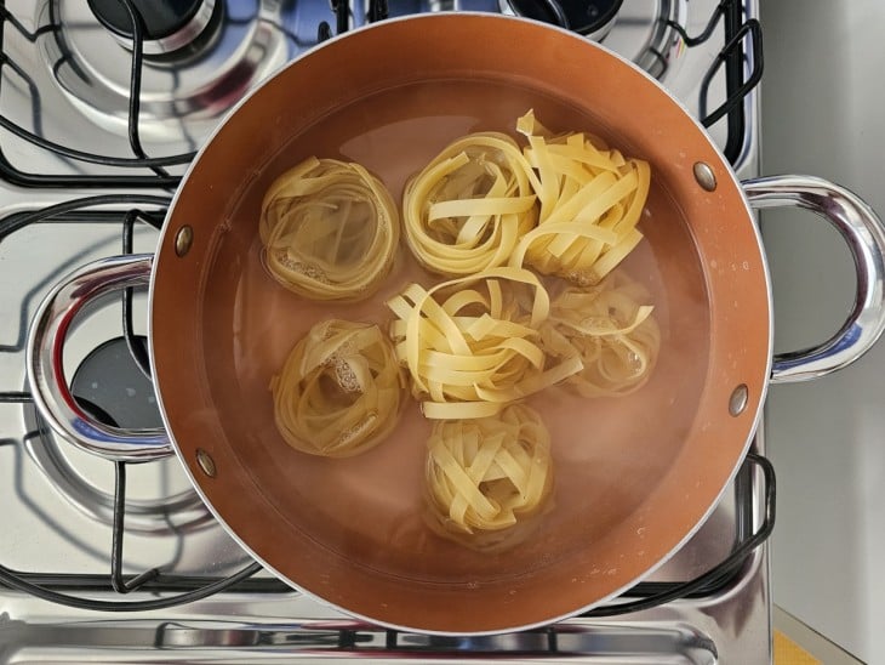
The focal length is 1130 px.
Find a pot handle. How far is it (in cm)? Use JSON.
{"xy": [52, 365], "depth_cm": 42.5}
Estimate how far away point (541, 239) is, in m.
0.500
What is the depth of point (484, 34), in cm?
47.4
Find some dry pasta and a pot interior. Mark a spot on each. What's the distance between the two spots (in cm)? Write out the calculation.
Dry pasta: pixel (329, 229), depth ≈ 51.5 cm
Pot interior: pixel (380, 488), depth ≈ 50.9 cm
Offset in the image plane ≈ 12.0 cm
Depth offset = 51.5 − 50.9 = 0.6 cm
Total distance = √(offset in the image plane² + depth offset²) = √(12.0² + 0.6²) = 12.0 cm
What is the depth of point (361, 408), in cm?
50.3
